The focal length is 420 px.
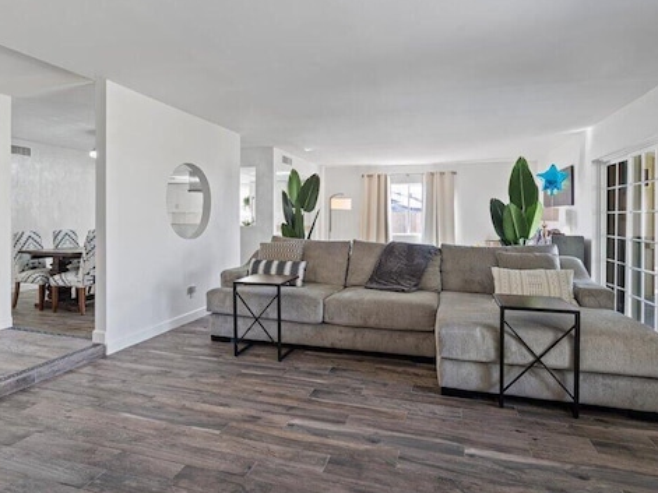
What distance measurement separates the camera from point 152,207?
4.15 meters

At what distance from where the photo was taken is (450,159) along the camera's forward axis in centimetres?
826

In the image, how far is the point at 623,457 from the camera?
2.16m

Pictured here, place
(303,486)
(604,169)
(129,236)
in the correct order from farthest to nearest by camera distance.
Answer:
(604,169) > (129,236) > (303,486)

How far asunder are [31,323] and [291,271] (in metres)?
2.80

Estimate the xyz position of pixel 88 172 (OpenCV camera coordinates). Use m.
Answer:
(-4.15, -1.28, 7.13)

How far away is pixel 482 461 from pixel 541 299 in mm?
1233

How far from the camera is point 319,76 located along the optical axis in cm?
338

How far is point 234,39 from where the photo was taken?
8.69 feet

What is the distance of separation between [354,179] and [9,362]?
751 cm

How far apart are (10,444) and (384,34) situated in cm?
312

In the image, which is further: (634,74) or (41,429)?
(634,74)

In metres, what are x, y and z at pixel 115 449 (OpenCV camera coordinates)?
(-1.10, 1.03, 2.16)

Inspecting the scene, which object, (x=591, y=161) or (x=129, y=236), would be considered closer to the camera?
(x=129, y=236)

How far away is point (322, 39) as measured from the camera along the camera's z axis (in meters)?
2.66

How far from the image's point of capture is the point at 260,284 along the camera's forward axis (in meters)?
3.52

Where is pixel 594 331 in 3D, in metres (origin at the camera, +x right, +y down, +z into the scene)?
(1.61, 0.51, 2.62)

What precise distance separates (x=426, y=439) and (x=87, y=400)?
2.14 meters

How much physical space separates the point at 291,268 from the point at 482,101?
2.50m

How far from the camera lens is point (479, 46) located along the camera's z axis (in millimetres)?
2780

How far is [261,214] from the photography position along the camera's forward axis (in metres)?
7.16

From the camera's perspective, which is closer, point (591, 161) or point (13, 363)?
point (13, 363)

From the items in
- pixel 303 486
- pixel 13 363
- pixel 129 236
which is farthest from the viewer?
pixel 129 236
